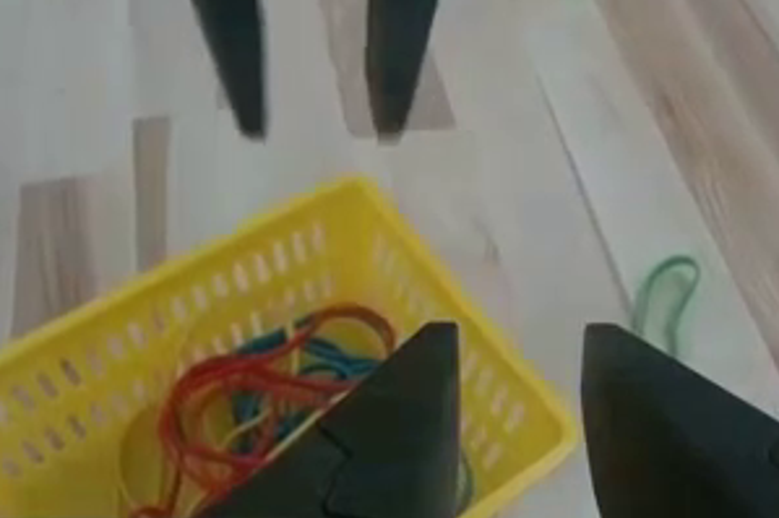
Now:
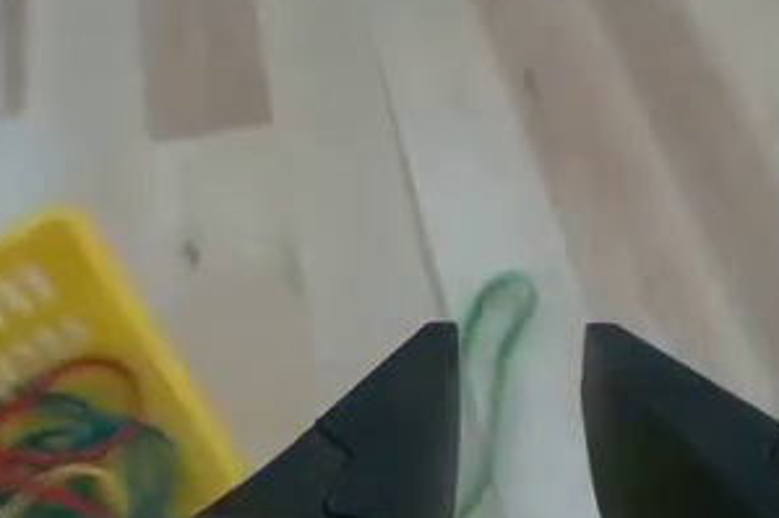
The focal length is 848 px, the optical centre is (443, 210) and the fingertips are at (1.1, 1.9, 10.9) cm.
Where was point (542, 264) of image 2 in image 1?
[698, 251]
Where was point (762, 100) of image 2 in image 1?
out of view
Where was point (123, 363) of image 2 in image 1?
[369, 313]
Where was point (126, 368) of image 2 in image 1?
[375, 315]
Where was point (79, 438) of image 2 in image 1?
[340, 373]
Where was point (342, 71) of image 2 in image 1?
[509, 87]
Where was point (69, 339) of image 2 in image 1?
[332, 287]
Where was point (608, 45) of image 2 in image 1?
[727, 77]
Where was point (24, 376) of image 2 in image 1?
[302, 315]
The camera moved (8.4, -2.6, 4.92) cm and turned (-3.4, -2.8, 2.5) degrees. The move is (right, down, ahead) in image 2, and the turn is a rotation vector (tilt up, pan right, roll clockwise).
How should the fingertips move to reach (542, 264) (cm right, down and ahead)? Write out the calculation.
Match in image 1: (698, 251)
Lens distortion: small
Without the rotation = (698, 251) rotated by (3.4, 2.8, -2.5) degrees = (744, 189)
Parallax in x = 744 - 542 = 202 px
Pixels from centre = 744 - 443 = 301 px
Depth = (focal length × move right - pixels from centre × move ahead) / parallax = (848 × 8.4 - 301 × 4.92) / 202 = (7123.2 - 1480.92) / 202 = 5642.28 / 202 = 27.9 cm
Right of the camera = (x - centre x) × depth / focal length = (542 - 443) × 27.9 / 848 = 3.3 cm
Down from the camera = (y - centre y) × depth / focal length = (264 - 210) × 27.9 / 848 = 1.8 cm
From the fingertips = (right, down, depth) - fingertips = (3.3, 1.8, 27.9) - (1.1, 1.9, 10.9) = (2.2, -0.1, 17.0) cm
Between the fingers? no
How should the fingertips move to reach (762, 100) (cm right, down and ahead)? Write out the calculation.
Match in image 1: out of view, so can't triangulate
Depth ≈ 31.8 cm
Right of the camera = (x - centre x) × depth / focal length = (762 - 443) × 31.8 / 848 = 12.0 cm
Down from the camera = (y - centre y) × depth / focal length = (100 - 210) × 31.8 / 848 = -4.1 cm
From the fingertips = (right, down, depth) - fingertips = (12.0, -4.1, 31.8) - (1.1, 1.9, 10.9) = (10.9, -6.0, 20.9) cm
Between the fingers? no
